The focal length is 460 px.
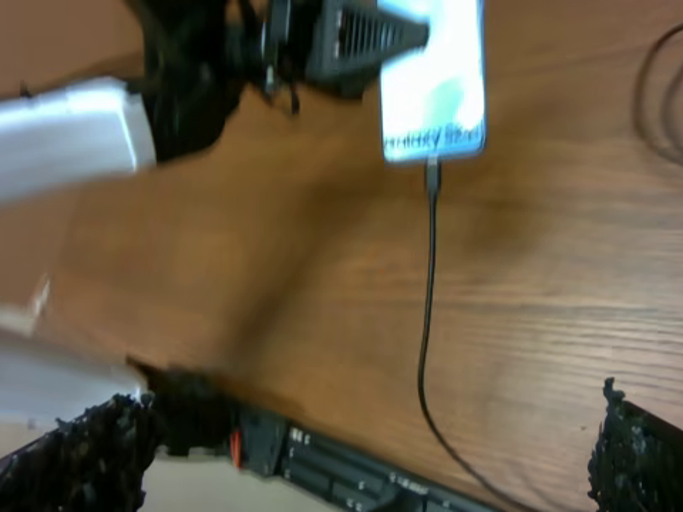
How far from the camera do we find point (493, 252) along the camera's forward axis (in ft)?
1.560

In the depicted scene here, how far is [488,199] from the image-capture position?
49.5 cm

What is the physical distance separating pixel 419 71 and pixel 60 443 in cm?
30.4

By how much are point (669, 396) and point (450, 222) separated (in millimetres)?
263

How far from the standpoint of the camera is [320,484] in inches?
19.12

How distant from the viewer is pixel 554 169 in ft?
1.525

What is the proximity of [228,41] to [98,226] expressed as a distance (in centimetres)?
65.5

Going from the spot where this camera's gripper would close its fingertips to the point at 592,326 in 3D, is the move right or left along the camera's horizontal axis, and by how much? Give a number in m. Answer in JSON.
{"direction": "right", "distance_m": 0.223}

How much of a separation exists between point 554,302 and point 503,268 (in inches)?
2.42

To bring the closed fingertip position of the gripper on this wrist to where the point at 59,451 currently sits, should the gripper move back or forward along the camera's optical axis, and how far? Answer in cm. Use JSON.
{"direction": "back", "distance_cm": 2.2}

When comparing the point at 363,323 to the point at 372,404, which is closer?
the point at 372,404

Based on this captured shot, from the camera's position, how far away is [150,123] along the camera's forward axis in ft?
1.124

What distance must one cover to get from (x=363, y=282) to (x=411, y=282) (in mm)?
63

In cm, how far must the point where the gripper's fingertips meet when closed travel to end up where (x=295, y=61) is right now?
29.7

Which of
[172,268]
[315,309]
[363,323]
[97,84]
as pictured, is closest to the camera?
[97,84]

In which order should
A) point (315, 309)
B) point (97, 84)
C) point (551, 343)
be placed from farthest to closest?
point (315, 309)
point (551, 343)
point (97, 84)

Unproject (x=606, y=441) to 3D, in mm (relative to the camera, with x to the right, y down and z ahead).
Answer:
(55, 38, 90)

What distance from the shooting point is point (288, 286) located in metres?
0.611

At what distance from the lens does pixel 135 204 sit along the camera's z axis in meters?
0.854

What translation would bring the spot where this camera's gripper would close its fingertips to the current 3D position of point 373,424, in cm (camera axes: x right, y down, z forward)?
(2.7, 14.6, 39.9)

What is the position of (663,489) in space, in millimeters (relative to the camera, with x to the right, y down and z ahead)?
(54, 39, 73)

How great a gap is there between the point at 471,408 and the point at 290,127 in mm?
469

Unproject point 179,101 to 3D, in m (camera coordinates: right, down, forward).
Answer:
(-0.118, -0.114, 0.350)

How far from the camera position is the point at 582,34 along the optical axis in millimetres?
489

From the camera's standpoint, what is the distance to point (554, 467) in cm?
39.2

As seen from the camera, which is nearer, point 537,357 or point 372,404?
point 537,357
